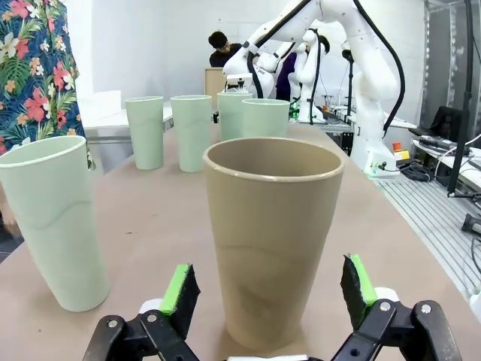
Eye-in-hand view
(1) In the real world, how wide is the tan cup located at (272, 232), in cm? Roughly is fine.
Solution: My estimate is 7 cm.
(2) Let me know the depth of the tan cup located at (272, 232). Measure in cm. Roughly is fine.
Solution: Estimated at 14 cm.
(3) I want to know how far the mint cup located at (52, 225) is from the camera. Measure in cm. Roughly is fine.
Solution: That's 18 cm.
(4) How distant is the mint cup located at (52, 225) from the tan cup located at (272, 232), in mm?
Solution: ~168 mm
